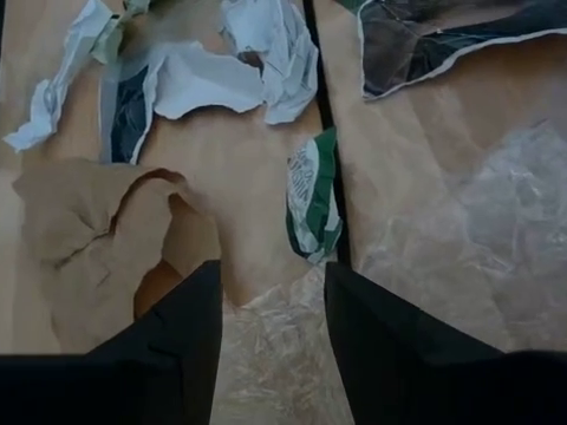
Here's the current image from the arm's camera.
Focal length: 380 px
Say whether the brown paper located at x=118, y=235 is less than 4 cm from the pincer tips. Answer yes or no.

No

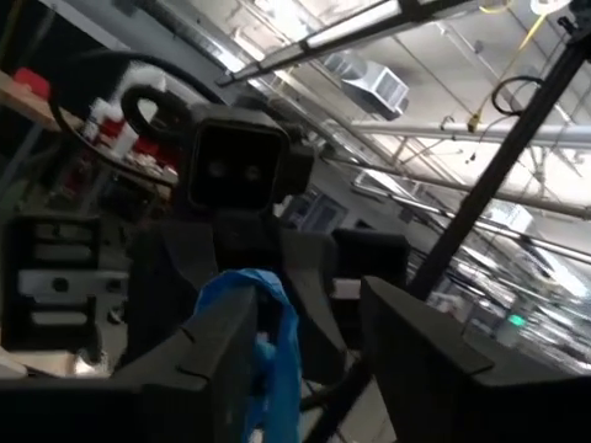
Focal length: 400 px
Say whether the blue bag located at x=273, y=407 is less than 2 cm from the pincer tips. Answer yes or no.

No

